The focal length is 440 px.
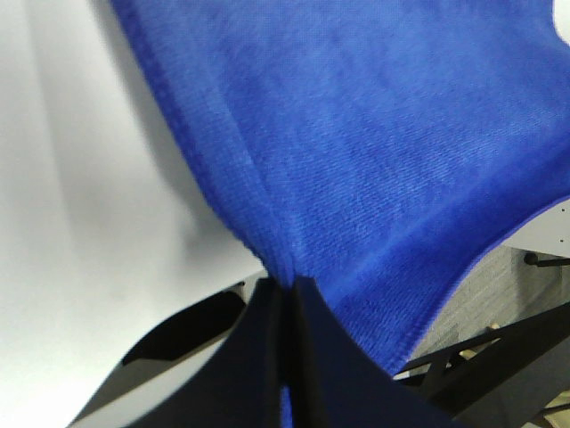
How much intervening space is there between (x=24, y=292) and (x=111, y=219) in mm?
31

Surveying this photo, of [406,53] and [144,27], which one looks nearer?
[144,27]

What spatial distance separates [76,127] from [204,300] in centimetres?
7.7

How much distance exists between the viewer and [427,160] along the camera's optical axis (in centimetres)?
19.9

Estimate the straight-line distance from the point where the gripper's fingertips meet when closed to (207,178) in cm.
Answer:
5.4

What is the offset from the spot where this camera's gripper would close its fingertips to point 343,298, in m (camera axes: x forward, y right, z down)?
(0.048, 0.023, 0.008)

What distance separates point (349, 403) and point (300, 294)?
41 mm

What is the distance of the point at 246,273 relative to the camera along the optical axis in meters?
0.178

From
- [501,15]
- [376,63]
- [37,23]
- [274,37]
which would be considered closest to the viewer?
[37,23]

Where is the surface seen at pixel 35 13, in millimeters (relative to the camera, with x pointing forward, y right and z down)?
(121, -68, -49)

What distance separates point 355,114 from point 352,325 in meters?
0.085

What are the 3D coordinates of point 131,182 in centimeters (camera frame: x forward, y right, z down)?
(14.4, -5.0, -0.4)

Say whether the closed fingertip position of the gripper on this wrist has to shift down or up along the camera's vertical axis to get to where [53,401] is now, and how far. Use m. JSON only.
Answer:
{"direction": "down", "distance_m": 0.032}

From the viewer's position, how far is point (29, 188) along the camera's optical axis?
0.414 feet

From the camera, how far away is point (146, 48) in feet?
0.453

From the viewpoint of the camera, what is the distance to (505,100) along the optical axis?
238mm

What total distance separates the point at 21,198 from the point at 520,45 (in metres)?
0.269

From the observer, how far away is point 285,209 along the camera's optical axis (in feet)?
0.523

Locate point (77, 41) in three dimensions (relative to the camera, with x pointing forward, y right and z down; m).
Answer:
(0.129, -0.060, -0.044)

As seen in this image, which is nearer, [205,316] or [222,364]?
[222,364]

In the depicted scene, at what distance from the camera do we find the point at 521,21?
0.883 ft

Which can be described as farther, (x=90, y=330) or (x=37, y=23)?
(x=90, y=330)

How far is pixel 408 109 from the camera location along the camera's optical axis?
0.202 metres

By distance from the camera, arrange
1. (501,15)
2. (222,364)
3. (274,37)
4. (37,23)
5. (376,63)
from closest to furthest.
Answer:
(222,364), (37,23), (274,37), (376,63), (501,15)

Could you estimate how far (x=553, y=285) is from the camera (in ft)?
8.191

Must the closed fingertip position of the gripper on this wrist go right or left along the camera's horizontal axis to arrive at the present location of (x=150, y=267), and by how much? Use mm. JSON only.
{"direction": "left", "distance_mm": 46}

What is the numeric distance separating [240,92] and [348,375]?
0.112 m
